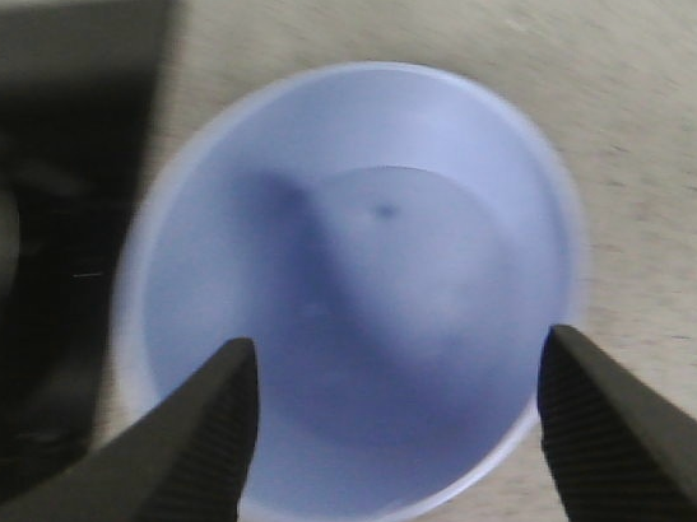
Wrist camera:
Along the line the hand is pointing, how far ahead of the fingertips does the light-blue bowl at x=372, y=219 lie (cm)? Round it. Answer in JSON.
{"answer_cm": 15}
Do I correct left or right to get aligned with the light-blue bowl? Answer in JSON.
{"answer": "left"}
